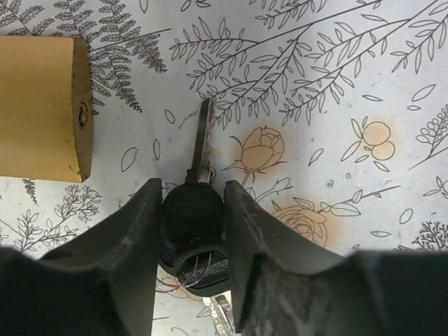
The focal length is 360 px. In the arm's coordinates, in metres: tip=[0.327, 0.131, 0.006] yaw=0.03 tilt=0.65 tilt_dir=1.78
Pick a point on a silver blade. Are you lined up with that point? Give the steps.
Silver blade: at (198, 173)
Where the gripper would land if it went straight down: (193, 188)
Gap right in the image ≈ 0.001 m
Gap up in the image ≈ 0.007 m
Image right, in the arm's axes = (cos(yaw), sin(yaw)) = (cos(0.03), sin(0.03)) = (1.000, 0.030)
Image up, in the arm's axes = (-sin(yaw), cos(yaw)) = (-0.030, 1.000)
Move = gap right × image right + gap up × image up = 0.001 × (1.000, 0.030) + 0.007 × (-0.030, 1.000) = (0.001, 0.007) m
New position = tip + move = (0.327, 0.131) + (0.001, 0.007) = (0.328, 0.138) m
Distance to move = √(0.001² + 0.007²) = 0.007 m
Lined up (within 0.02 m)? 0.007 < 0.02, so yes
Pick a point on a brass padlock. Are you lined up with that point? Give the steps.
Brass padlock: at (28, 81)
Where the gripper would land if it went straight down: (193, 188)
Gap right in the image ≈ -0.060 m
Gap up in the image ≈ 0.045 m
Image right, in the arm's axes = (cos(yaw), sin(yaw)) = (cos(0.03), sin(0.03)) = (1.000, 0.030)
Image up, in the arm's axes = (-sin(yaw), cos(yaw)) = (-0.030, 1.000)
Move = gap right × image right + gap up × image up = -0.060 × (1.000, 0.030) + 0.045 × (-0.030, 1.000) = (-0.061, 0.043) m
New position = tip + move = (0.327, 0.131) + (-0.061, 0.043) = (0.266, 0.174) m
Distance to move = √((-0.061)² + 0.043²) = 0.075 m
Lined up (within 0.02 m)? 0.075 ≥ 0.02, so no
